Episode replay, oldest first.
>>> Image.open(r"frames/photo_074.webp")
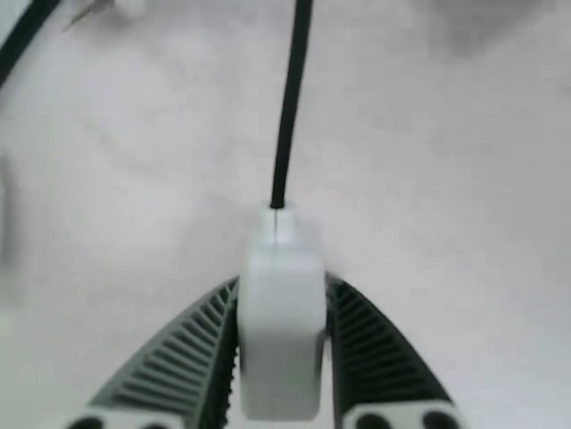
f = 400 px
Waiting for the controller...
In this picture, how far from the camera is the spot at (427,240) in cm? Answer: 12.5 centimeters.
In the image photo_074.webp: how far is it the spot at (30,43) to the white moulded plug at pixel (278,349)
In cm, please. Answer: 10.1 centimeters.
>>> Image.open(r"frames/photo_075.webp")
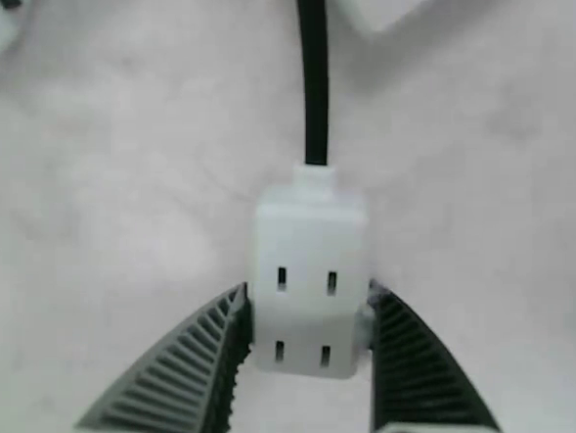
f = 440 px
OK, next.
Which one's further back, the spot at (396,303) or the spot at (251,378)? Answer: The spot at (251,378).
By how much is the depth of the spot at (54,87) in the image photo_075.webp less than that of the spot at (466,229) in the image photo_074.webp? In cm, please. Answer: 2.4 centimeters.
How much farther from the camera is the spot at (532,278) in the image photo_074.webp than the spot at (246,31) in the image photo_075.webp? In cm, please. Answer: 3.6 centimeters.
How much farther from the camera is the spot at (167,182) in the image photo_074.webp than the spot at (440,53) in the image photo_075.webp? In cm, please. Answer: 2.5 centimeters.
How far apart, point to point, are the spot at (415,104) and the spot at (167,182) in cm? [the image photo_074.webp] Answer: 7.3 centimeters.
